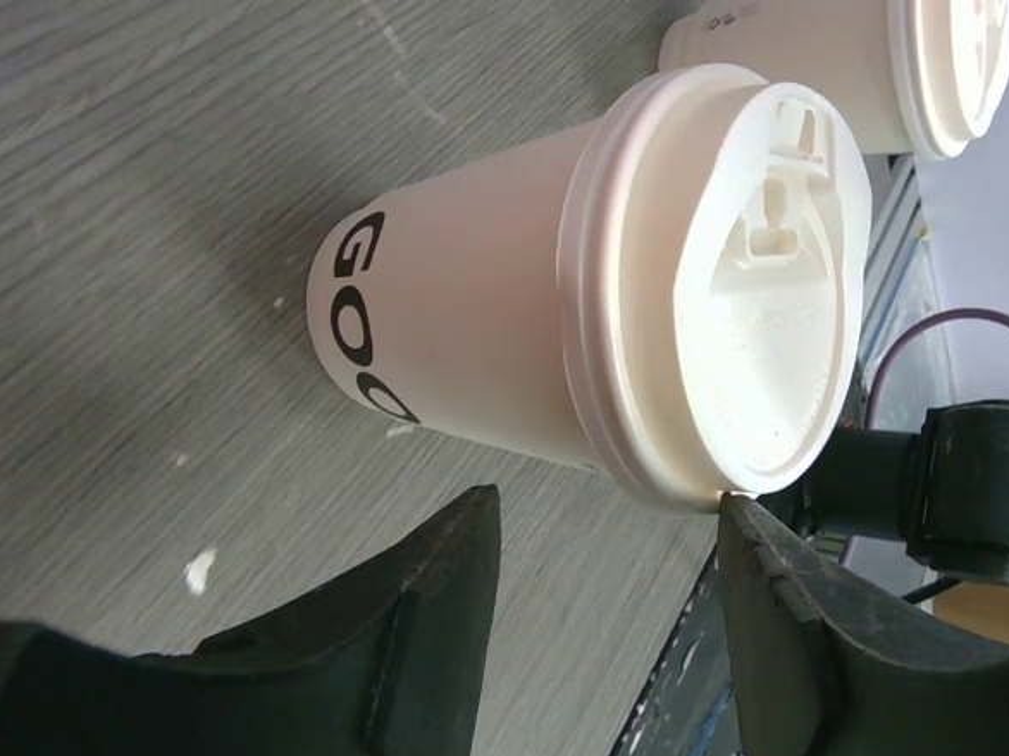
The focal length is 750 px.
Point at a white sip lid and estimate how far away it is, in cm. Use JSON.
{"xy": [717, 210], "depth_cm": 12.1}
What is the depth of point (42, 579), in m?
0.151
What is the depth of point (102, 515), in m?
0.159
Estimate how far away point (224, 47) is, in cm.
17.4
